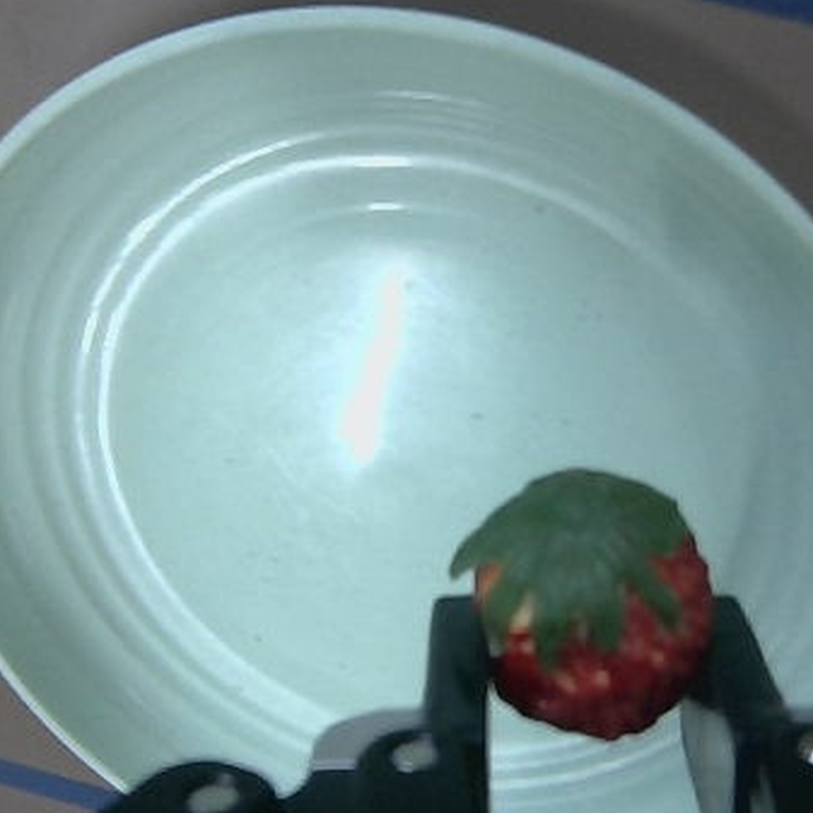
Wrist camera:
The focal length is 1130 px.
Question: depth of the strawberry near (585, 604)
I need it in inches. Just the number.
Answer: 5.0

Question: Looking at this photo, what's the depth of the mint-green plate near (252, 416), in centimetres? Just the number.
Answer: 22.8

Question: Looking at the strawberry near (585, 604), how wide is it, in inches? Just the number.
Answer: 1.1

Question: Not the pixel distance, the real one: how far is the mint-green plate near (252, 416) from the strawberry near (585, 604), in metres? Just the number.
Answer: 0.119

